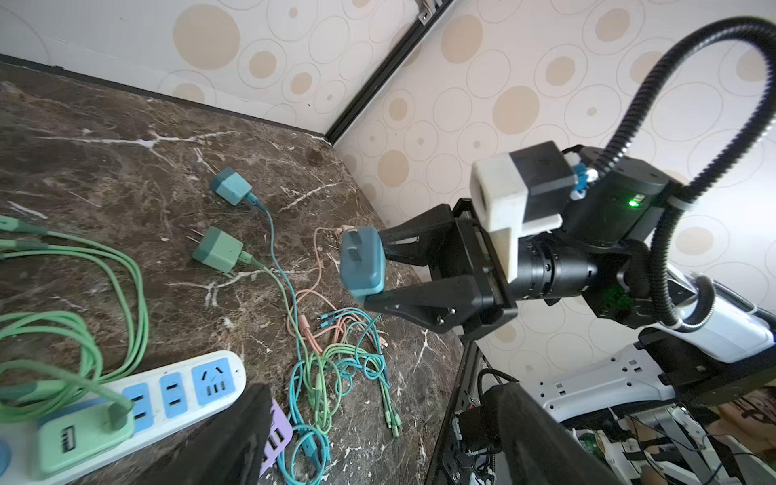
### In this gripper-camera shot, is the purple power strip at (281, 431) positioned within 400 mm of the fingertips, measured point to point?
Yep.

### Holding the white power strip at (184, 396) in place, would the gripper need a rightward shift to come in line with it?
Nope.

